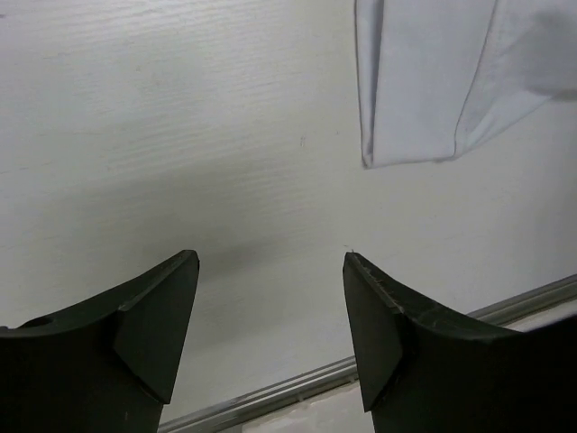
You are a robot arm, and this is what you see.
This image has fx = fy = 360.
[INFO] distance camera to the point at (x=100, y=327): 0.072 m.
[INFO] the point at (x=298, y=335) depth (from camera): 0.297 m.
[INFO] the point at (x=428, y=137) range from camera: 0.260 m.
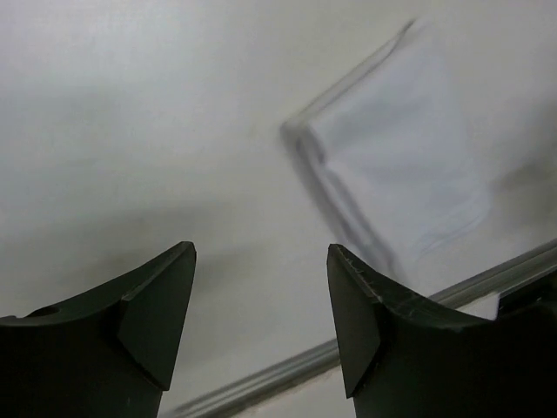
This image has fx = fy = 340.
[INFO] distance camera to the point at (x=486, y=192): 0.399 m.
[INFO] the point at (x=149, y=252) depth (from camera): 0.234 m.
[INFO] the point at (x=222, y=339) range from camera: 0.276 m.
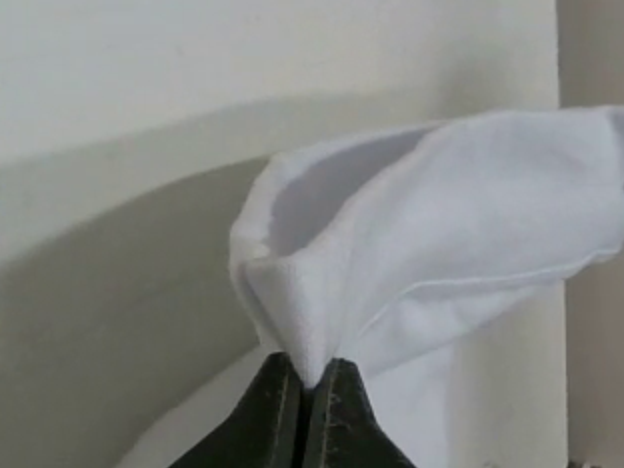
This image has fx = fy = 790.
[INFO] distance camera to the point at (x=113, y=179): 0.240 m.
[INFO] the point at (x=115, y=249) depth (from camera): 0.242 m.
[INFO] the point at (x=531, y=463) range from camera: 0.656 m.
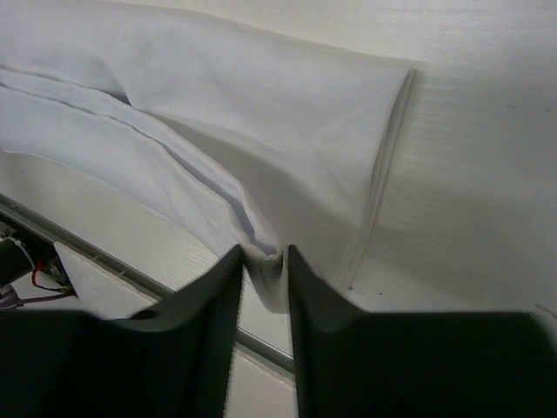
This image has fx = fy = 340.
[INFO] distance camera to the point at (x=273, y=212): 0.197 m.
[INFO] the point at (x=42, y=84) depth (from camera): 0.233 m.
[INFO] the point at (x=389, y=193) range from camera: 0.170 m.
